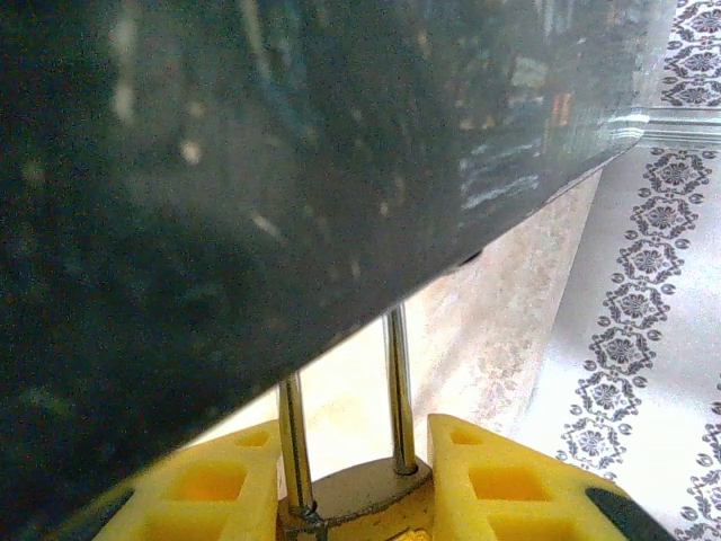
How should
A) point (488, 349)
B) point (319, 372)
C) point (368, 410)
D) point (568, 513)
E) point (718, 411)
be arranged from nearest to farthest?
point (568, 513), point (319, 372), point (368, 410), point (488, 349), point (718, 411)

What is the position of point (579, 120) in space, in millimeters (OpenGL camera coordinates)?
(37, 25, -73)

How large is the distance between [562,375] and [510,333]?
0.801 ft

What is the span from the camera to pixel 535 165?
0.062 metres

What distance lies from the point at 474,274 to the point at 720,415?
0.415 metres

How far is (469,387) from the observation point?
333 millimetres

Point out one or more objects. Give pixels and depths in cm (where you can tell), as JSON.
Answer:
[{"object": "padlock", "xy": [358, 494], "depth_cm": 7.8}, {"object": "dark blue tin", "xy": [282, 168]}]

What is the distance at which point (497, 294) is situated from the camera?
331 mm

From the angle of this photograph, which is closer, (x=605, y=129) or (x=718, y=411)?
(x=605, y=129)

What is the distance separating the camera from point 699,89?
51.6 cm

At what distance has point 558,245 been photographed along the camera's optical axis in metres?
0.452

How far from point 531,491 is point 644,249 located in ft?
2.003

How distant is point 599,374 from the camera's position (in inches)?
21.84

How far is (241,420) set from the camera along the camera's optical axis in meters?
0.149

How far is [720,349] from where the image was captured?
500mm

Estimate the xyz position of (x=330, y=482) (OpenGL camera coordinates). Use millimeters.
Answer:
(-4, -39, -82)

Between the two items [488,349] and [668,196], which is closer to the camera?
[488,349]

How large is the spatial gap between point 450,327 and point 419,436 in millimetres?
201
